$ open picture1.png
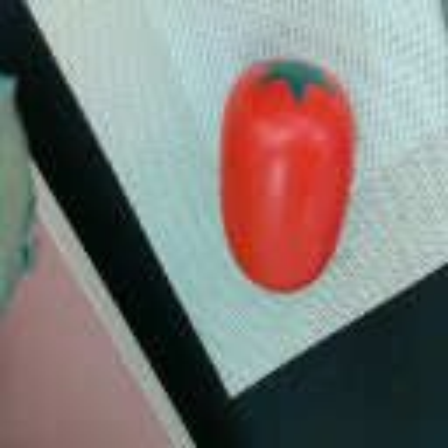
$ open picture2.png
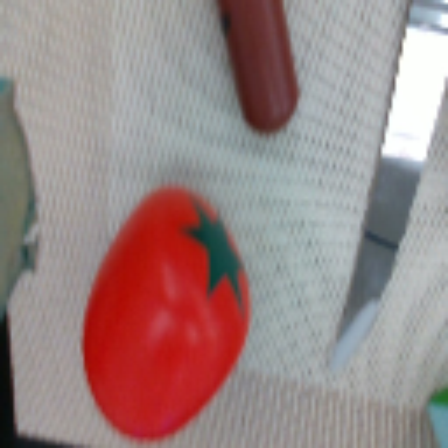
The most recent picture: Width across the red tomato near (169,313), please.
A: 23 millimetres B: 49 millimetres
B: 49 millimetres
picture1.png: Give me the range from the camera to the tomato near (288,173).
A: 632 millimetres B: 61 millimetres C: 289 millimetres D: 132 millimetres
D: 132 millimetres
